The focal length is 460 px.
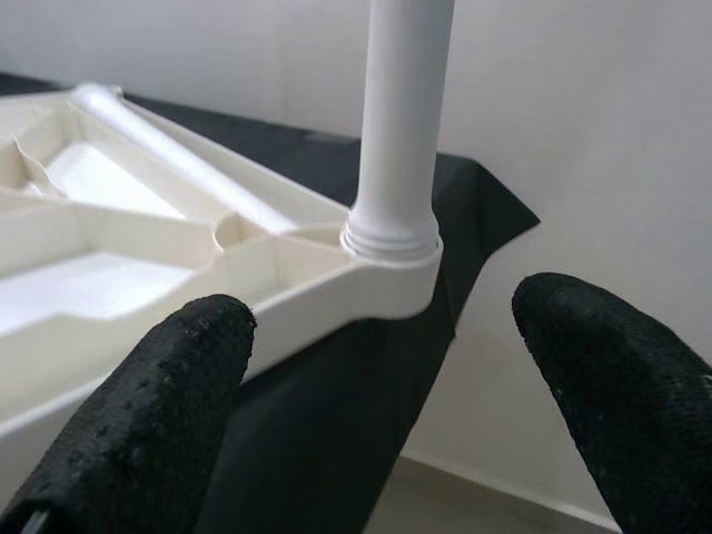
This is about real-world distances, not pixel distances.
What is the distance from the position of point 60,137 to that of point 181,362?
0.468 meters

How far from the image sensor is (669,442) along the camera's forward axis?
0.061 m

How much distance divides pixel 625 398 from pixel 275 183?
0.991 feet

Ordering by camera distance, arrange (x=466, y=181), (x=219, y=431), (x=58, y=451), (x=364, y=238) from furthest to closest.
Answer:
1. (x=466, y=181)
2. (x=364, y=238)
3. (x=219, y=431)
4. (x=58, y=451)

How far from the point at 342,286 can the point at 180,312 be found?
0.548 feet

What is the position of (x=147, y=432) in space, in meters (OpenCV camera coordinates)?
(-0.028, 0.022, 0.060)

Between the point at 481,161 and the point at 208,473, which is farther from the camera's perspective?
the point at 481,161

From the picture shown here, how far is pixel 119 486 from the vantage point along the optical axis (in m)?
0.055

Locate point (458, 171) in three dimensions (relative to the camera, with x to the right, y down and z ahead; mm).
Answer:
(105, -99, 480)

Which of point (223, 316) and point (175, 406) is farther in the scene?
point (223, 316)

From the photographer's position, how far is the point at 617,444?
70 millimetres

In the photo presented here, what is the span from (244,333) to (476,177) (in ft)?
1.473

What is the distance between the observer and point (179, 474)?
0.065 m

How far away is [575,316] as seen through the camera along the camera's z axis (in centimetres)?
8.2

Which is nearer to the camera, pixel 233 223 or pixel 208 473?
pixel 208 473

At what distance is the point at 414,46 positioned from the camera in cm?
20.9

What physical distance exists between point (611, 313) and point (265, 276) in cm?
21.2

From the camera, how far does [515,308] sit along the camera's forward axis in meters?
0.106

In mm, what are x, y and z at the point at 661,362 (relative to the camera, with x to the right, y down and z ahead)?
(44, 14, 66)

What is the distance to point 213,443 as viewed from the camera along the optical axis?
7.7 cm

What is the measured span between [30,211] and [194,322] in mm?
261

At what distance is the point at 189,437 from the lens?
0.224 ft

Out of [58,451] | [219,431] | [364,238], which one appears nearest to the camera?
[58,451]
